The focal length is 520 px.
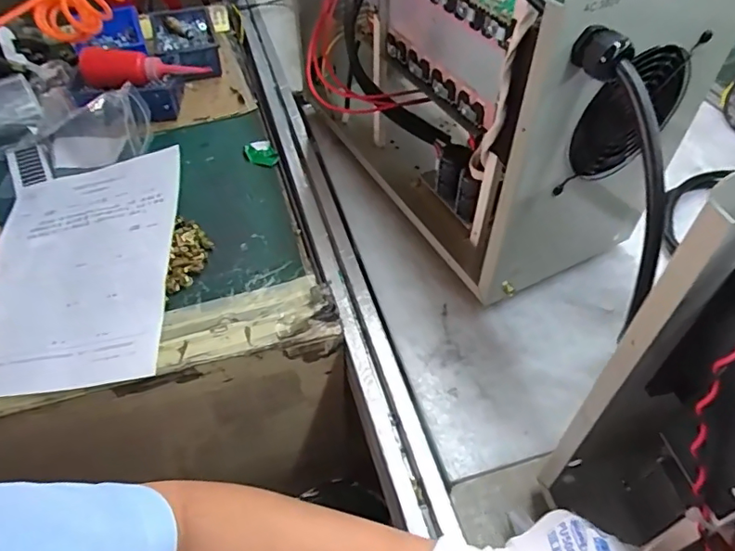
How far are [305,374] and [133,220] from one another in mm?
261

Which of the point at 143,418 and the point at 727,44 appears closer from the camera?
the point at 727,44

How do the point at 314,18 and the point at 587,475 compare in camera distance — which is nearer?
the point at 587,475

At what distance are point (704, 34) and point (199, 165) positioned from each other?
56.4cm

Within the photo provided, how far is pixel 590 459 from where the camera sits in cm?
41.4

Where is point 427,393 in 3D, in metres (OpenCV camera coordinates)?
(0.055, 0.109, 0.480)

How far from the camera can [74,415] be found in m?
0.485

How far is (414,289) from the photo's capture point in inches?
22.00

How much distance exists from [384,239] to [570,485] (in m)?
0.316

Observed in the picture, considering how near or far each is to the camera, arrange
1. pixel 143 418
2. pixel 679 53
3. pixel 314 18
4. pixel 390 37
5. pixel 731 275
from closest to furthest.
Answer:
pixel 731 275 → pixel 679 53 → pixel 143 418 → pixel 390 37 → pixel 314 18

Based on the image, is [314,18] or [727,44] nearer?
[727,44]

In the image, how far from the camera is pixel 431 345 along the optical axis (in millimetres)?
513

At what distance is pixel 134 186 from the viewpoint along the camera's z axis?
61.4 cm

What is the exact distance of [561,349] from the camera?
515mm

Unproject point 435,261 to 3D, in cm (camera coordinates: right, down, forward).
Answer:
(7.6, -1.6, 57.9)

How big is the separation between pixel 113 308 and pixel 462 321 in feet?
1.137

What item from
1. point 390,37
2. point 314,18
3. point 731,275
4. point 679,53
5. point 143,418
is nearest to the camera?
point 731,275

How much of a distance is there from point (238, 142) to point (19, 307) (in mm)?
327

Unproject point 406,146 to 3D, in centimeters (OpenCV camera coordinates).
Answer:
(5.2, -17.4, 70.4)

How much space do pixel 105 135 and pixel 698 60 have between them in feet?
2.318

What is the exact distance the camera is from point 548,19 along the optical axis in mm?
316

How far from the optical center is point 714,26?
0.386m

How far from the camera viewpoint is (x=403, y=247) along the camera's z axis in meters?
0.595
